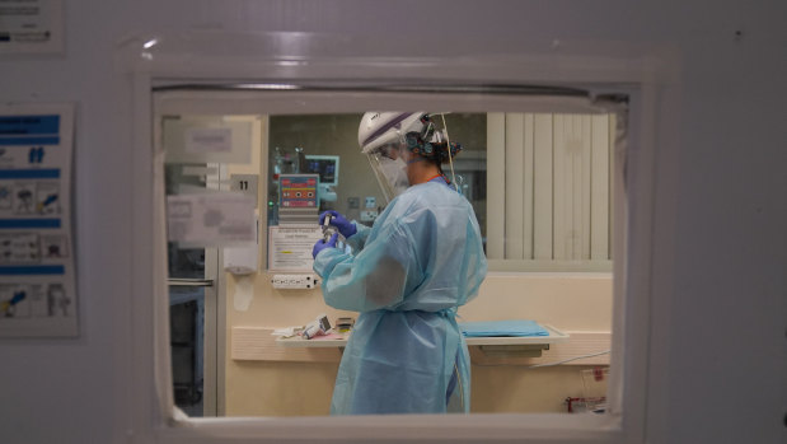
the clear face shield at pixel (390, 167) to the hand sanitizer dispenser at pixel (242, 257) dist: 76 cm.
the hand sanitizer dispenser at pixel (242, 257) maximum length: 25 cm.
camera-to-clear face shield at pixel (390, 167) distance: 196 cm.
